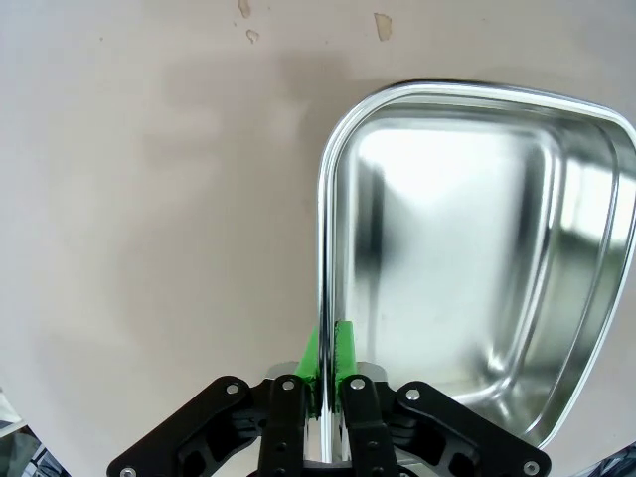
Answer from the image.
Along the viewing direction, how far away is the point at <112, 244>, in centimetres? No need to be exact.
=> 17
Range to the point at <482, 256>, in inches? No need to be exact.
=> 6
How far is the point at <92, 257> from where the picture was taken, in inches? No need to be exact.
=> 7
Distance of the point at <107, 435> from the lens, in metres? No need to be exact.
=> 0.23
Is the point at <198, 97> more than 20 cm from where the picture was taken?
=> no
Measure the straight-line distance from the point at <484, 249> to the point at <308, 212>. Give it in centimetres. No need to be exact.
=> 8
